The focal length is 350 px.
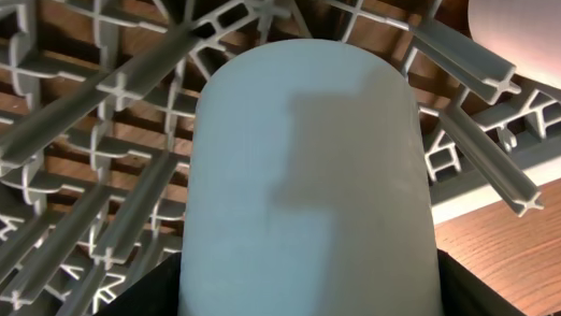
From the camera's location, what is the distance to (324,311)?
2.49 inches

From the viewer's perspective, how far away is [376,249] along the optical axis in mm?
69

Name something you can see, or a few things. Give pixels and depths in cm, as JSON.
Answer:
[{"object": "light blue cup", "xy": [305, 199], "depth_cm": 7.0}, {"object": "grey dishwasher rack", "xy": [76, 102], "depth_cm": 15.7}]

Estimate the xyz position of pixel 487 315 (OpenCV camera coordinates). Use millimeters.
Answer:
(38, 29, 61)

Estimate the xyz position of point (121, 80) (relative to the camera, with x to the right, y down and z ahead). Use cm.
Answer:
(-4.8, -2.4, 10.8)

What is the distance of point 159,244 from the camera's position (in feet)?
0.83

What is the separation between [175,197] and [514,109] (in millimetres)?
220

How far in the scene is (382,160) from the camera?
0.08 meters

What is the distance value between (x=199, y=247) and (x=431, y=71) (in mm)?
171

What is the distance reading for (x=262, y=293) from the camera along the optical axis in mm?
66

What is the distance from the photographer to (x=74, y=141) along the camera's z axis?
0.20 meters

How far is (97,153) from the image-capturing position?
203 millimetres

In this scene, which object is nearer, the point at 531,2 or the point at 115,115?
the point at 531,2

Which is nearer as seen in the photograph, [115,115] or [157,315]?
[157,315]

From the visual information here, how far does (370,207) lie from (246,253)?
27 mm

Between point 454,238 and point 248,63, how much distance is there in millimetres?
244

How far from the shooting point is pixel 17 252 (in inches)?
8.65

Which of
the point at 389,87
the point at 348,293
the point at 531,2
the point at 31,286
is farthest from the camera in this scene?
the point at 31,286
